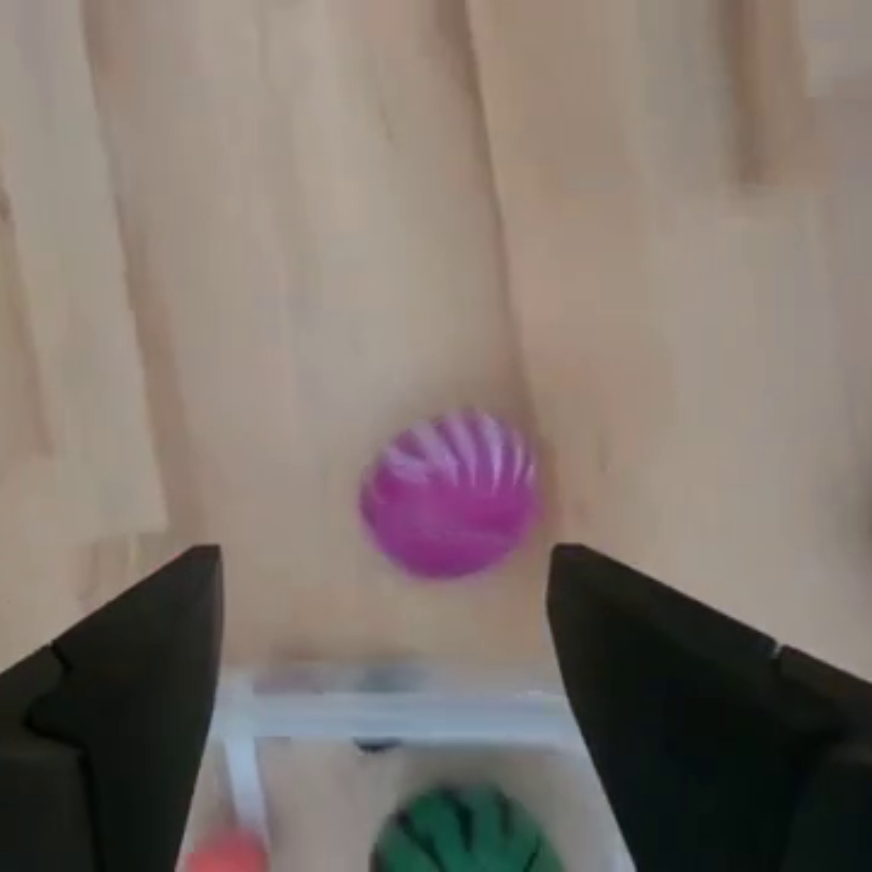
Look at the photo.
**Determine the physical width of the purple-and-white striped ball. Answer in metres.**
Approx. 0.052 meters

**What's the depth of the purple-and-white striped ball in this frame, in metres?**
Approx. 0.224 meters

